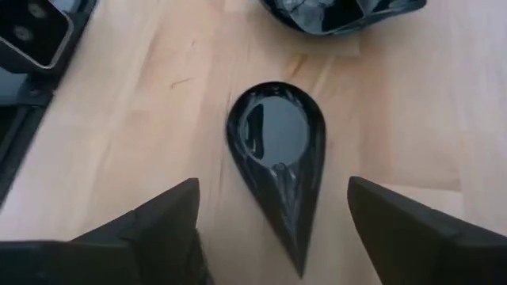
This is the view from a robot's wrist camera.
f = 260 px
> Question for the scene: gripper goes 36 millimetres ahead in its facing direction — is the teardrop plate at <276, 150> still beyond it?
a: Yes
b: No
b
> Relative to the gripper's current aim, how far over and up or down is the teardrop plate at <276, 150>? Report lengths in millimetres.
2 millimetres to the right, 10 millimetres up
